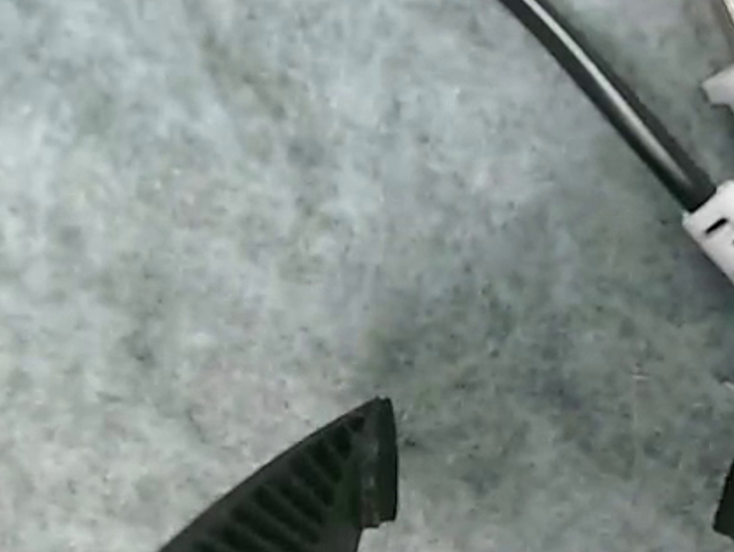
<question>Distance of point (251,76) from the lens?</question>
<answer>The range from the camera to point (251,76) is 12.3 cm.</answer>
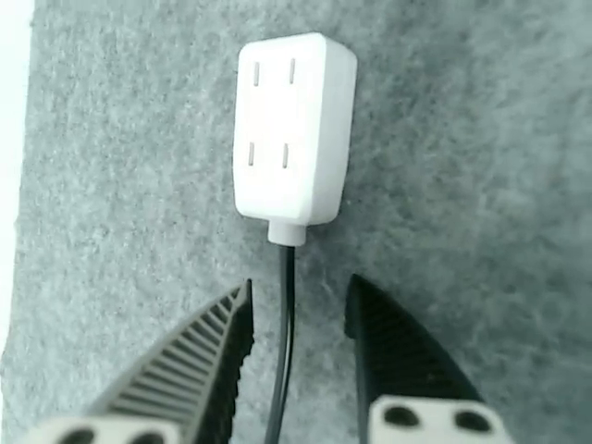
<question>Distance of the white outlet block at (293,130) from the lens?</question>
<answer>The range from the camera to the white outlet block at (293,130) is 11.9 cm.</answer>
